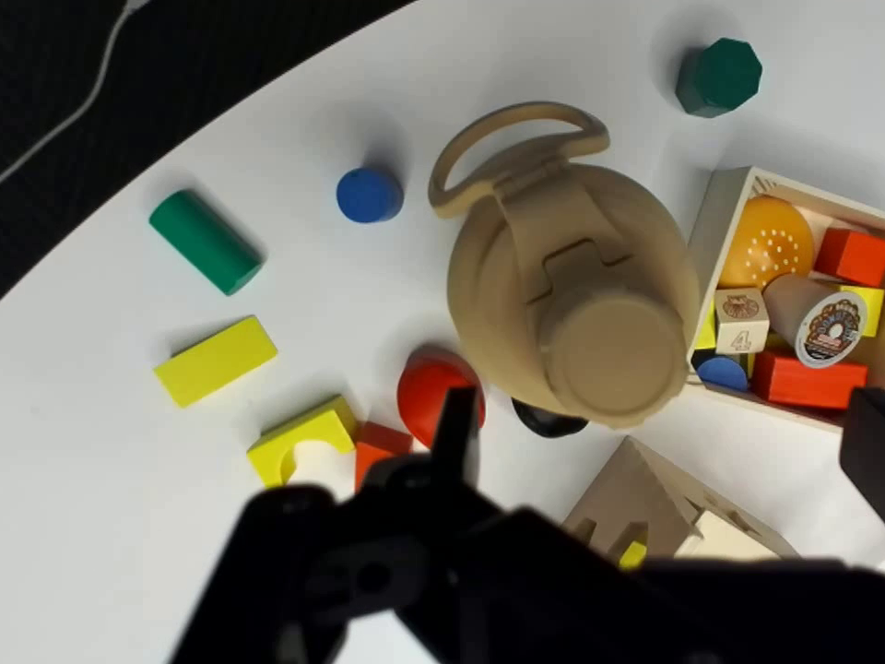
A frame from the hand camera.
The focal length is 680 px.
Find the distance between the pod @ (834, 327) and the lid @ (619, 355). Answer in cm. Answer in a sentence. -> The estimated distance from the lid @ (619, 355) to the pod @ (834, 327) is 26.7 centimeters.
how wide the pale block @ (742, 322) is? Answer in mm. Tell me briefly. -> The breadth of the pale block @ (742, 322) is about 31 millimeters.
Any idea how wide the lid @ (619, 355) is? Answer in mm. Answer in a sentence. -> From the image, the width of the lid @ (619, 355) is estimated at 38 millimeters.
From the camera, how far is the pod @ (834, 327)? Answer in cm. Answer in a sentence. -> Seen from the camera, the pod @ (834, 327) lies at a depth of 39.9 centimeters.
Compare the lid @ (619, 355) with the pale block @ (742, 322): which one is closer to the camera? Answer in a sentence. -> Of the two, the lid @ (619, 355) and the pale block @ (742, 322), the one nearest the camera is the lid.
